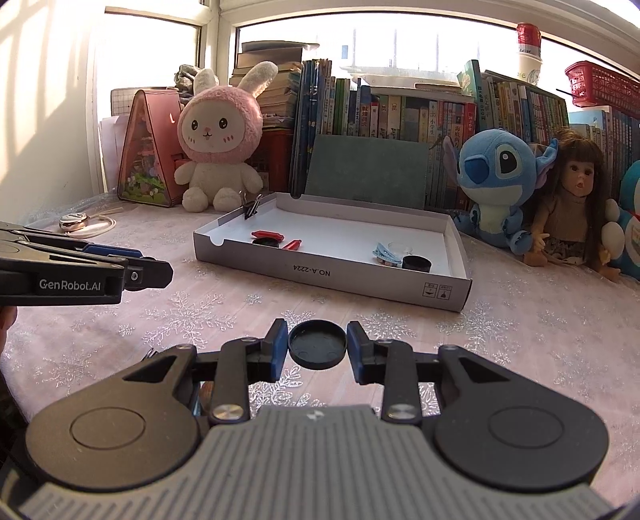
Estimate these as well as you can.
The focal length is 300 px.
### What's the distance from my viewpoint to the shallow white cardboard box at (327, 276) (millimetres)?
285

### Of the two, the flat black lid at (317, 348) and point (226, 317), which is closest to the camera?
flat black lid at (317, 348)

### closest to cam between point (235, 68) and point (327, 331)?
point (327, 331)

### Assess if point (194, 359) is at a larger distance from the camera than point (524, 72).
Nope

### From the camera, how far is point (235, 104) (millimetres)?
450

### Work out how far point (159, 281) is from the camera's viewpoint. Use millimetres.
169

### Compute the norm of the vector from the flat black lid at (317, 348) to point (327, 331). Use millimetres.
12

